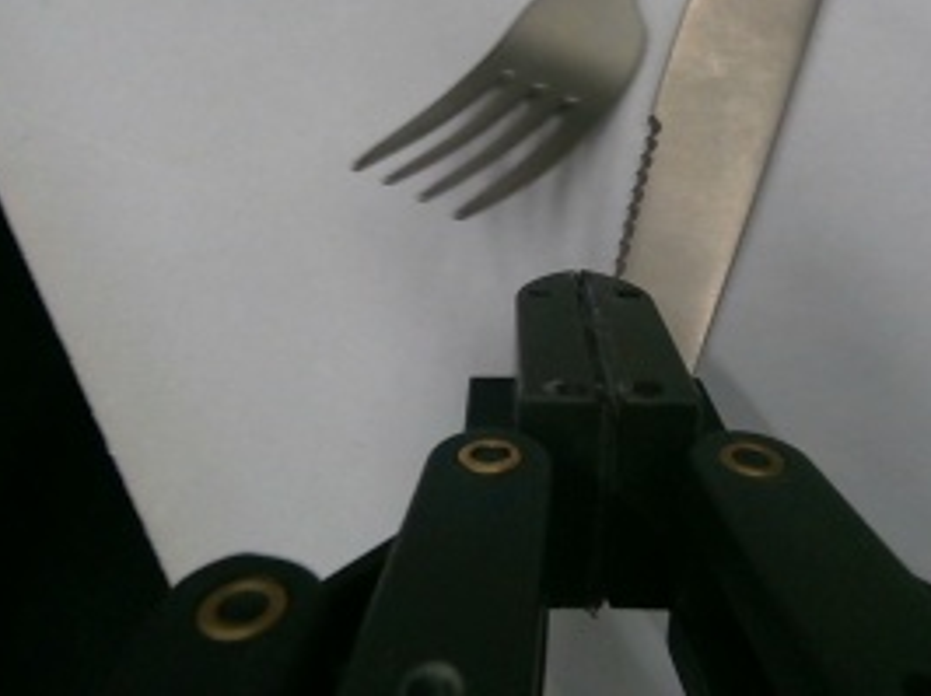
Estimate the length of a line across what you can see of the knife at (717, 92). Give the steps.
Actual size ≈ 1.9 cm
Edges: (666, 75), (782, 114)
Size in the image = √((782 - 666)² + (114 - 75)²) = 122 px
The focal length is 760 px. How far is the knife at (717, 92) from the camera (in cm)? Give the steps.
Distance from the camera = focal length · actual size / size in the image = 760 · 1.9 / 122 = 11.8 cm
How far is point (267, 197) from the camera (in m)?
0.126
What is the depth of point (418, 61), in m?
0.132
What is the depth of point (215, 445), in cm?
11.3
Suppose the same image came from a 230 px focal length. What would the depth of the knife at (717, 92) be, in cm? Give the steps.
Distance from the camera = focal length · actual size / size in the image = 230 · 1.9 / 122 = 3.6 cm
